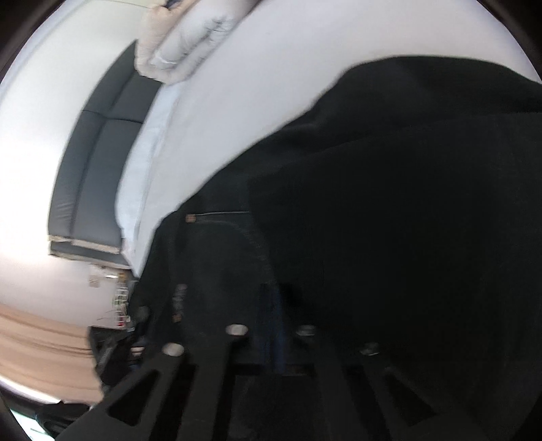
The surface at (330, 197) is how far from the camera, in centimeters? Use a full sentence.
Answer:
The surface at (330, 197) sits 13.7 cm from the camera.
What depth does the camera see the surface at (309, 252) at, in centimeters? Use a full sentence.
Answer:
The range from the camera to the surface at (309, 252) is 14.1 cm.
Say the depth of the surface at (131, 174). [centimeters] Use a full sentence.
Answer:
The estimated depth of the surface at (131, 174) from the camera is 90.8 cm.
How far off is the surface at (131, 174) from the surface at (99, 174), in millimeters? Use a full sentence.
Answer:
Between the surface at (99, 174) and the surface at (131, 174), the distance is 419 mm.
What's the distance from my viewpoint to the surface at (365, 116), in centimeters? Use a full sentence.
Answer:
The surface at (365, 116) has a depth from the camera of 12.7 cm.
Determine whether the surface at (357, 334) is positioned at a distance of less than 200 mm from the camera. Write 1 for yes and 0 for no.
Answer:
1
